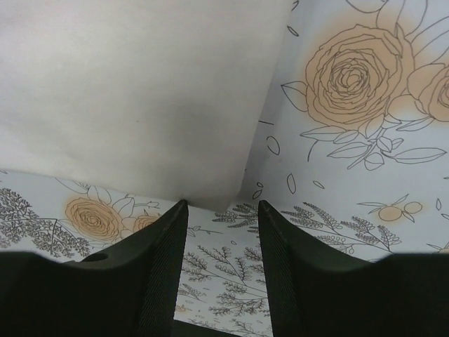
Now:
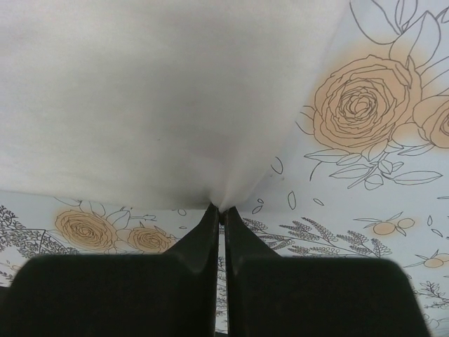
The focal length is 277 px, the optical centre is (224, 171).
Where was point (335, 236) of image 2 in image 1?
[339, 223]
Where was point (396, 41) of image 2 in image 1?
[382, 8]
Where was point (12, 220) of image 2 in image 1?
[27, 209]
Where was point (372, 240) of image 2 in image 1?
[379, 227]
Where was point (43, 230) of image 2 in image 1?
[55, 219]
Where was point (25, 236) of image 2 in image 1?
[39, 226]
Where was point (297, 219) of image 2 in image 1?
[298, 204]
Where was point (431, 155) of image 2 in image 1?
[432, 130]
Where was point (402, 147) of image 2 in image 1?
[400, 121]
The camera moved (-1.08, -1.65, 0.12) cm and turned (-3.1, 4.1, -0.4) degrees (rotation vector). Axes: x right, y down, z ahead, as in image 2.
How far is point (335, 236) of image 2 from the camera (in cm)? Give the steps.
Match in image 1: (339, 223)
Lens distortion: small
With the camera's turn undone = (339, 223) rotated by (3.1, -4.1, 0.4) degrees = (315, 207)
Shift in y = 207 - 236 = -29 px
Pixels from centre = 207 - 171 = 36 px
Depth = (focal length · move down - pixels from centre · move ahead) / shift = (277 · (-1.65) - 36 · 0.12) / (-29) = (-457.05 - 4.32) / (-29) = -461.37 / (-29) = 15.9 cm
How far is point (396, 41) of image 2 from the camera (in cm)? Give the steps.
Match in image 1: (382, 8)
Lens distortion: small
With the camera's turn undone = (382, 8) rotated by (3.1, -4.1, 0.4) degrees = (363, -5)
Shift in y = -5 - 41 = -46 px
Pixels from centre = -5 - 171 = -176 px
Depth = (focal length · move down - pixels from centre · move ahead) / shift = (277 · (-1.65) - (-176) · 0.12) / (-46) = (-457.05 - (-21.12)) / (-46) = -435.93 / (-46) = 9.5 cm
